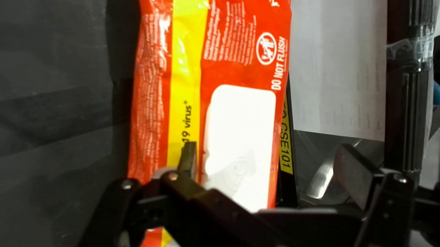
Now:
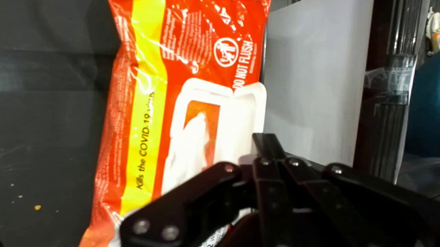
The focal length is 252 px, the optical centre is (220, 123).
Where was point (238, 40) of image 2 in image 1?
[275, 35]
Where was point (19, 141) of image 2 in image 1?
[64, 200]
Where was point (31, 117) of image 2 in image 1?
[71, 169]
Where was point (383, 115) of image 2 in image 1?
[411, 83]
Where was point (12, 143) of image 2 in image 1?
[56, 205]
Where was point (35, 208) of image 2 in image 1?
out of view
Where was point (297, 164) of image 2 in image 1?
on the gripper
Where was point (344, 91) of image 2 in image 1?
[354, 64]
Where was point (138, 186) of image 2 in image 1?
hidden
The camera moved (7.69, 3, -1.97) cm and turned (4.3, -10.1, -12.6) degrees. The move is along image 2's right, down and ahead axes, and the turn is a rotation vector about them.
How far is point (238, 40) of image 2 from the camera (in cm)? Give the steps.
In image 1: (275, 35)
Lens distortion: small
With the camera's turn undone = (275, 35) rotated by (-4.3, 10.1, 12.6) degrees = (339, 70)
Shift in x = 339 - 238 = 101 px
Pixels from centre = 339 - 220 = 119 px
Depth = (focal length · move right - pixels from centre · move ahead) / shift = (252 · 7.69 - 119 · (-1.97)) / 101 = (1937.88 - (-234.43)) / 101 = 2172.31 / 101 = 21.5 cm
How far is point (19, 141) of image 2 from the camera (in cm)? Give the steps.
In image 1: (64, 200)
Lens distortion: small
With the camera's turn undone = (64, 200) rotated by (-4.3, 10.1, 12.6) degrees = (104, 184)
Shift in x = 104 - 19 = 85 px
Pixels from centre = 104 - 220 = -116 px
Depth = (focal length · move right - pixels from centre · move ahead) / shift = (252 · 7.69 - (-116) · (-1.97)) / 85 = (1937.88 - 228.52) / 85 = 1709.36 / 85 = 20.1 cm
